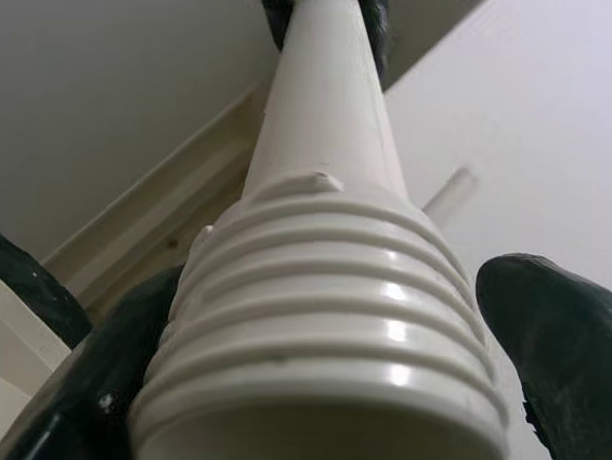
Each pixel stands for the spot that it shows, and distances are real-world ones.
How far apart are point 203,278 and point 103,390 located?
0.02 m

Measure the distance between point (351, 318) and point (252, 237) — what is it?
0.02 meters

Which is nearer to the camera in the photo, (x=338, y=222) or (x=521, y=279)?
(x=338, y=222)

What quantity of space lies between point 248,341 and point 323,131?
0.04 metres

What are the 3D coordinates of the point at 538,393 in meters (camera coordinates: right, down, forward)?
(0.041, 0.029, 0.076)

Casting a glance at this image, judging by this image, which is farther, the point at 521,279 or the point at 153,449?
the point at 521,279

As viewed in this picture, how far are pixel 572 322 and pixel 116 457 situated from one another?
0.234ft

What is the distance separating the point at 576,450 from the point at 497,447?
20 millimetres

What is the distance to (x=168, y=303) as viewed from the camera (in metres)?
0.07

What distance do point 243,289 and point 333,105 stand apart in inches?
1.98

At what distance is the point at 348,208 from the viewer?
6.0 cm

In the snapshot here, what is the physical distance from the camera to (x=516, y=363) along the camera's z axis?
3.37 inches

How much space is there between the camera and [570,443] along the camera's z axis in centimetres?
6.8

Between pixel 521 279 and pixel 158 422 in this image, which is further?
pixel 521 279

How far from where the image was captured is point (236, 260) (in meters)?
0.06

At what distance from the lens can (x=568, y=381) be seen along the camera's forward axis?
6.9 cm

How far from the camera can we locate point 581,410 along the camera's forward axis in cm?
6.6

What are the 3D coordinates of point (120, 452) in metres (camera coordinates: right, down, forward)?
(-0.025, 0.030, 0.060)

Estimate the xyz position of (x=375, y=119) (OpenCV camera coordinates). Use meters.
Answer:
(0.015, -0.025, 0.097)

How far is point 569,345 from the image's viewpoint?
6.9 centimetres

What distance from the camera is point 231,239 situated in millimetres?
63
